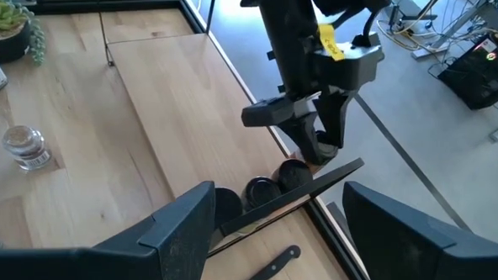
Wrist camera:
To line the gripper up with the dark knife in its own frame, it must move 26 cm down.
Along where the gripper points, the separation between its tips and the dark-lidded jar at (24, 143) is 22 cm.
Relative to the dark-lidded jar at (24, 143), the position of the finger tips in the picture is lower.
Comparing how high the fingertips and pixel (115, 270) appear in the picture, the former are higher.
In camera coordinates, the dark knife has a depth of 40 cm.
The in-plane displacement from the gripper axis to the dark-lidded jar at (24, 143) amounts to 30 cm left and 6 cm down.
